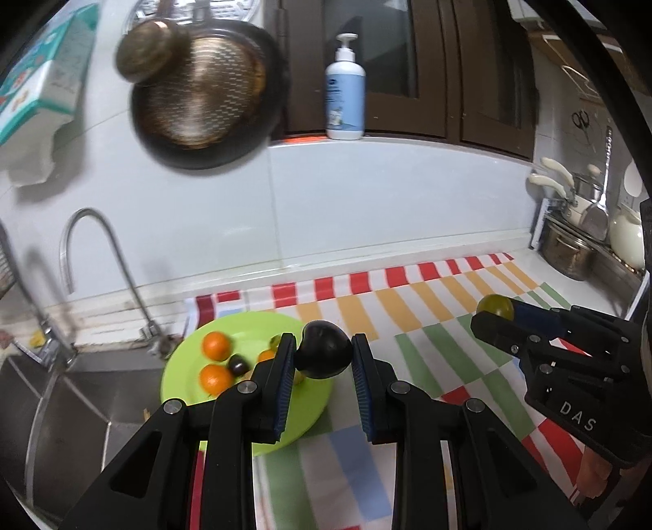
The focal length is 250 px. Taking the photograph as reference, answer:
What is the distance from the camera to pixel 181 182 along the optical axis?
0.30 metres

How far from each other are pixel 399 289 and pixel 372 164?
0.730 feet

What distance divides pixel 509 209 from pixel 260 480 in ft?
2.39

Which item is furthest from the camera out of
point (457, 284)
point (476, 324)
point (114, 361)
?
point (457, 284)

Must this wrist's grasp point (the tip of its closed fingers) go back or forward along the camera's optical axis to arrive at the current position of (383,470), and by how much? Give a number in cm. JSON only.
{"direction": "forward", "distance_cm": 5.6}

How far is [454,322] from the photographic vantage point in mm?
357

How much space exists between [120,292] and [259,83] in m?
0.42

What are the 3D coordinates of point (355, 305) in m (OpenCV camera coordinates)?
(0.053, 0.047, 0.404)

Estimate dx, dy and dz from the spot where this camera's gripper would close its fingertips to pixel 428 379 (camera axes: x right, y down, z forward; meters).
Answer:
(0.133, 0.094, 0.145)

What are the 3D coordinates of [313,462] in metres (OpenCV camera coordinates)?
(-0.010, 0.183, 0.199)

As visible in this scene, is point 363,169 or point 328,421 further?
point 363,169

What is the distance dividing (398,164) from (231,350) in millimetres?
385

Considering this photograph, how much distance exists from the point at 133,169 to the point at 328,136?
31.5 cm

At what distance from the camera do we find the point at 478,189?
1.445ft

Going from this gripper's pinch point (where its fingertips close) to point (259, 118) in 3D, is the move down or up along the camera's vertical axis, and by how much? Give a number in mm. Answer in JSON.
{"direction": "up", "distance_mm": 234}

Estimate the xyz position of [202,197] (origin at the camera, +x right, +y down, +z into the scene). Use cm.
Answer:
(-17.9, -11.8, 32.7)

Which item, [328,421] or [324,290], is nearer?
[328,421]

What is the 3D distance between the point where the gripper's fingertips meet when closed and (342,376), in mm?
184

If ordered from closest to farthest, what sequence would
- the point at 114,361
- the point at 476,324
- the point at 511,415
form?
1. the point at 476,324
2. the point at 511,415
3. the point at 114,361

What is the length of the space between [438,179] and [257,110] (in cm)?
33.6

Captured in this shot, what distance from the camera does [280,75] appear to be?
0.24 m

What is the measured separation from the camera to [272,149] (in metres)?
0.32

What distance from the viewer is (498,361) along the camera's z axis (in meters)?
0.28

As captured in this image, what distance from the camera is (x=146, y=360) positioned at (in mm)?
322

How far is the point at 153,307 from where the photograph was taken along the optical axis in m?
0.38

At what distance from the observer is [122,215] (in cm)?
29.6

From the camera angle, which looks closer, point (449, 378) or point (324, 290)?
point (449, 378)
